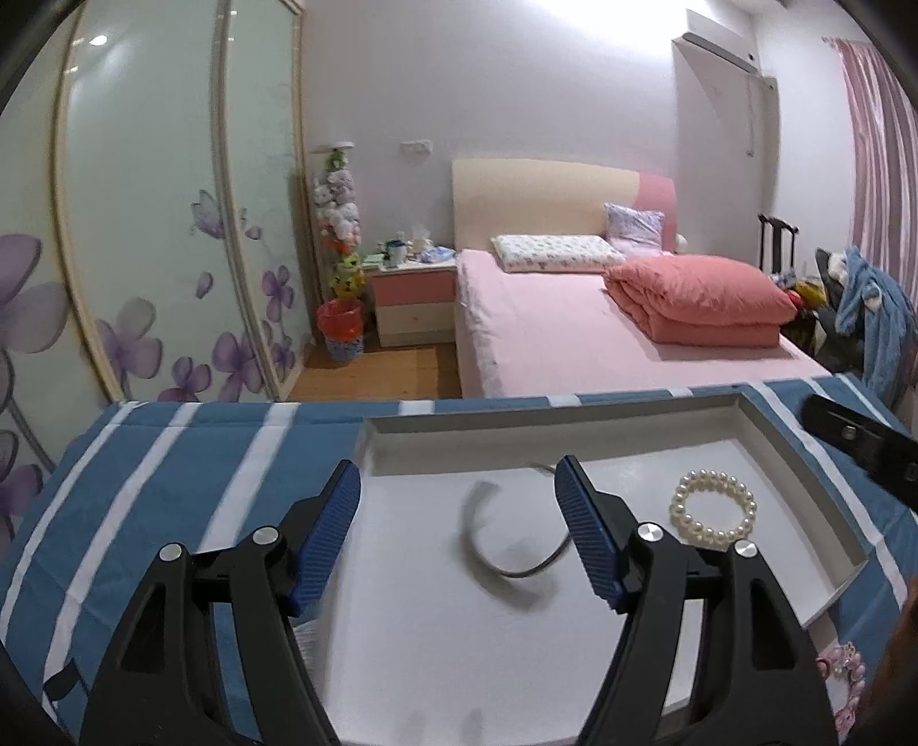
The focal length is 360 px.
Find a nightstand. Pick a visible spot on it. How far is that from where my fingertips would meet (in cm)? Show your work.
Where the fingertips would meet: pixel (457, 464), depth: about 13.1 cm
Nightstand: pixel (416, 294), depth: about 180.7 cm
Forward = object depth - fingertip depth = 180.7 - 13.1 = 167.6 cm
Right of the fingertips: about -21.8 cm
Down from the fingertips: about -44.2 cm
Straight-line distance = sqrt(forward^2 + right^2 + down^2) = sqrt(167.6^2 + (-21.8)^2 + (-44.2)^2) = 174.7 cm
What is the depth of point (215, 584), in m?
0.055
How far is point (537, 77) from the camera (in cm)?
149.7
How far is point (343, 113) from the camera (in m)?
1.553
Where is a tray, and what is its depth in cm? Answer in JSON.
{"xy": [431, 651], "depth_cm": 13.1}
